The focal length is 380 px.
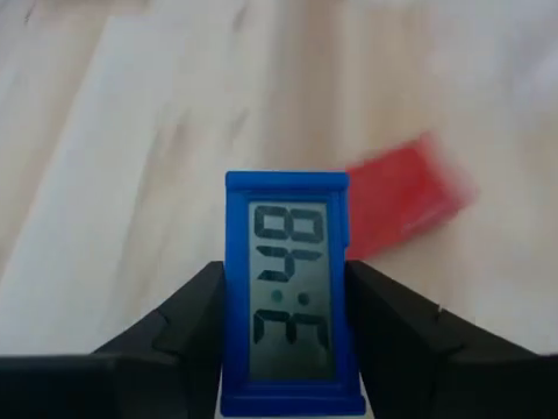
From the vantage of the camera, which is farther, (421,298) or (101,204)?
(101,204)

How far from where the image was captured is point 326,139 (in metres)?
0.17

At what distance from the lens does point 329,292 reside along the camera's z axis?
0.10 meters

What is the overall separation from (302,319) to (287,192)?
1.35 inches

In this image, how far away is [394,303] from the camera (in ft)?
0.26

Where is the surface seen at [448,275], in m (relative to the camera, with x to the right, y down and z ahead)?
(0.064, 0.025, 0.147)

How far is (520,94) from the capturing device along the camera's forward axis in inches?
7.52

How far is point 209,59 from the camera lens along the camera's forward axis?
0.19m

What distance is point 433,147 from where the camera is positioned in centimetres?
17.3

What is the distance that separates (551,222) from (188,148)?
0.15m

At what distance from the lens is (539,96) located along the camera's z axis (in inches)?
7.54

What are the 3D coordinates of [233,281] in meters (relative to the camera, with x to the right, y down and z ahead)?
(-0.012, 0.019, 0.097)

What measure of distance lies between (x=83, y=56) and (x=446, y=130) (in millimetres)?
180

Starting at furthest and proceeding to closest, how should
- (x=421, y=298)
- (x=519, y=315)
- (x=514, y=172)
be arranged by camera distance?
(x=514, y=172)
(x=519, y=315)
(x=421, y=298)

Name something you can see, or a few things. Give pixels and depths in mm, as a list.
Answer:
- small blue digital clock (287, 291): 98 mm

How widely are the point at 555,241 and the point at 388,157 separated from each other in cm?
7.6

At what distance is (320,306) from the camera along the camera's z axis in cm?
9.8
